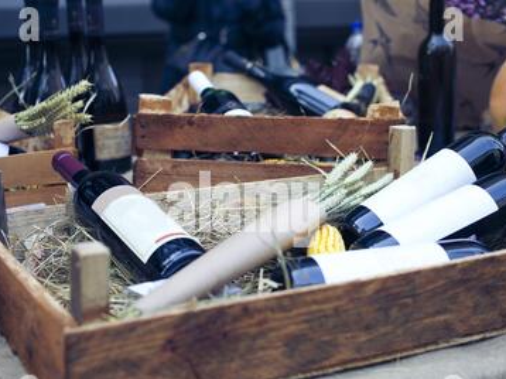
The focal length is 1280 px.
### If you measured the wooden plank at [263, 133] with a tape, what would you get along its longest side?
1.1 ft

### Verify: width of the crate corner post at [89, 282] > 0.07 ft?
yes

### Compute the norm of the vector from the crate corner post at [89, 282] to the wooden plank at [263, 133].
2.1 ft

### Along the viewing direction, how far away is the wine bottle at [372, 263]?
4.2 ft

